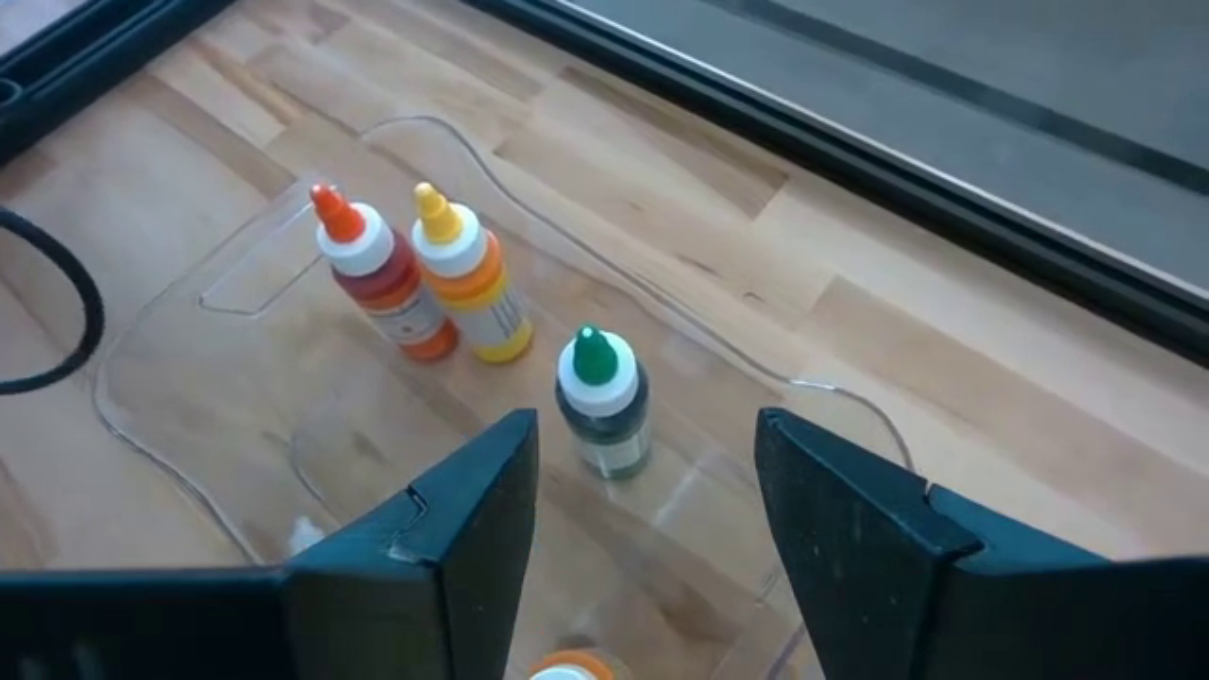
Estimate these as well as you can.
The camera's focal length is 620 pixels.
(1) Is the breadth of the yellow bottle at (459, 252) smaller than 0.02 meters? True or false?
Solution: False.
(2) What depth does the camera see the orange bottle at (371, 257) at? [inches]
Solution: 9.8 inches or so.
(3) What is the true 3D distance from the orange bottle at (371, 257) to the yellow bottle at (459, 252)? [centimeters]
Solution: Around 4.0 centimeters, point to point.
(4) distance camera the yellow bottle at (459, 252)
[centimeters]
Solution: Approximately 23.9 centimeters.
